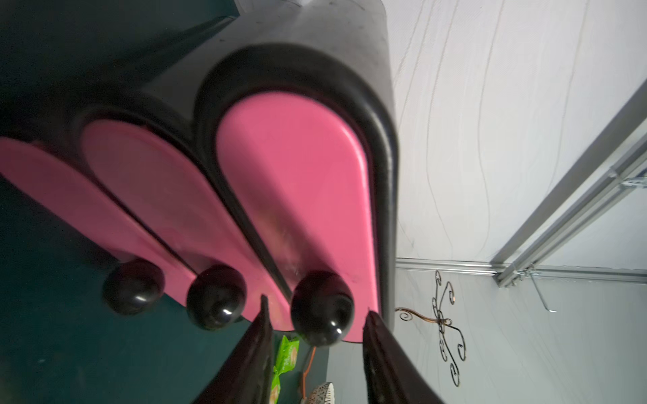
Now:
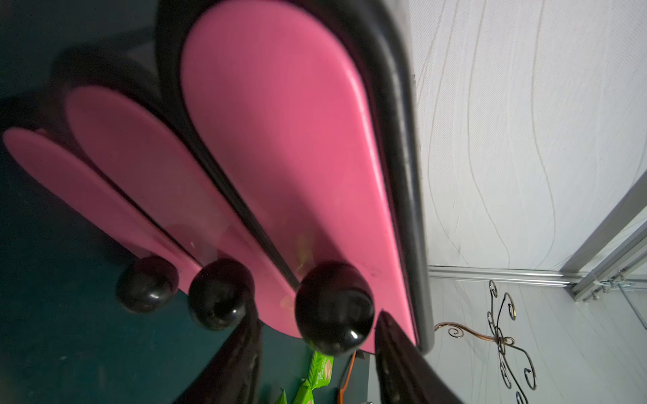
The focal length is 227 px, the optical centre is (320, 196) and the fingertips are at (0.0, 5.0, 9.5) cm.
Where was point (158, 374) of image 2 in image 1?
[137, 371]
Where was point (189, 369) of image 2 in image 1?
[167, 365]
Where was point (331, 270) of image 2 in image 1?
[321, 279]
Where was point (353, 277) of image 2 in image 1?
[339, 284]
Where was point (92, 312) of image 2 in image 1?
[71, 315]
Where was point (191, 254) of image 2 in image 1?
[184, 260]
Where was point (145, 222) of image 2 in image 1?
[140, 230]
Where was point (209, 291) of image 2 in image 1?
[208, 295]
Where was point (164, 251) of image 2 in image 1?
[153, 256]
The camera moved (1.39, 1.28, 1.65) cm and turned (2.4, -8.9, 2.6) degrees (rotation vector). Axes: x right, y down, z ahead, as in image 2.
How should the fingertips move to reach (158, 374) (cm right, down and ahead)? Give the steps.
Match in image 1: (137, 371)
Lens distortion: small
Without the rotation = (137, 371) rotated by (-2.4, 8.9, -2.6) degrees = (192, 375)
Disparity in x = 192 - 158 = 34 px
Pixels from centre = 192 - 320 = -128 px
Depth = (focal length * move right - pixels from centre * move ahead) / disparity = (227 * 1.39 - (-128) * 1.65) / 34 = (315.53 - (-211.2)) / 34 = 526.73 / 34 = 15.5 cm
Right of the camera ≈ -11.1 cm
Down from the camera ≈ 11.5 cm
Offset = (right, down, depth) - fingertips = (-11.1, 11.5, 15.5) - (0.0, 5.0, 9.5) = (-11.1, 6.5, 6.0) cm
Between the fingers? no
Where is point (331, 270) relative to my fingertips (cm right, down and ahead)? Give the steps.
Match in image 1: (321, 279)
Lens distortion: small
Without the rotation = (321, 279) rotated by (-2.4, 8.9, -2.6) degrees = (361, 290)
Disparity in x = 361 - 331 = 30 px
Pixels from centre = 361 - 320 = 41 px
Depth = (focal length * move right - pixels from centre * move ahead) / disparity = (227 * 1.39 - 41 * 1.65) / 30 = (315.53 - 67.65) / 30 = 247.88 / 30 = 8.3 cm
Right of the camera ≈ 0.4 cm
Down from the camera ≈ 2.5 cm
Offset = (right, down, depth) - fingertips = (0.4, 2.5, 8.3) - (0.0, 5.0, 9.5) = (0.4, -2.5, -1.2) cm
Between the fingers? no
